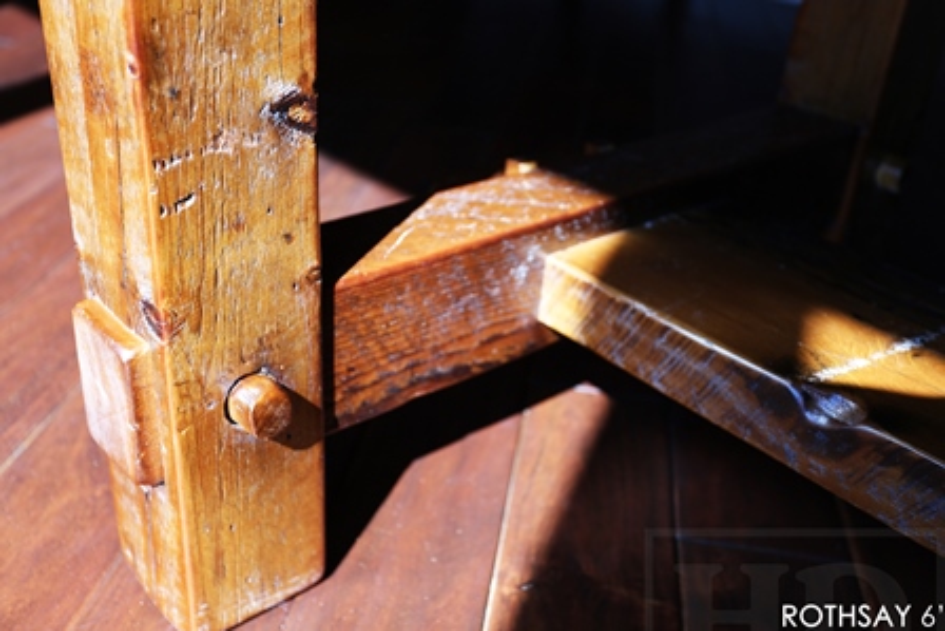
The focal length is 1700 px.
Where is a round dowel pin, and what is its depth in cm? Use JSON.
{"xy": [260, 406], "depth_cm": 63.7}
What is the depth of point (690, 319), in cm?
69.2
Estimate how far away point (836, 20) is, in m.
0.901
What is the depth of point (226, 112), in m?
0.597
